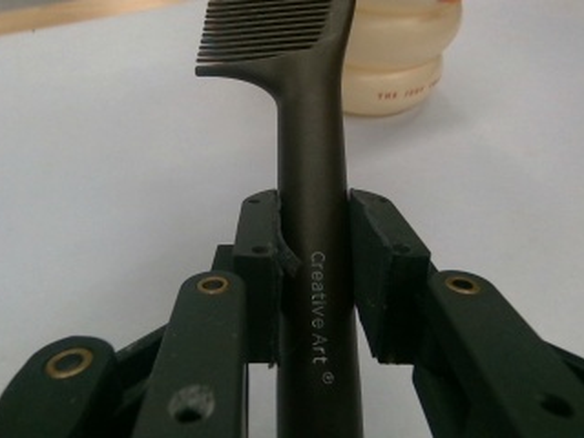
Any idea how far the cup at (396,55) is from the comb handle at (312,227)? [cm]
My estimate is 17.1 centimeters.
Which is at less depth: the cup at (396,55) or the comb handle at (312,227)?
The comb handle, it seems.
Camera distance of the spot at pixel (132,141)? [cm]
23.3 centimeters from the camera.
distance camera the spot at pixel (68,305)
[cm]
Maybe 16.5 centimeters.
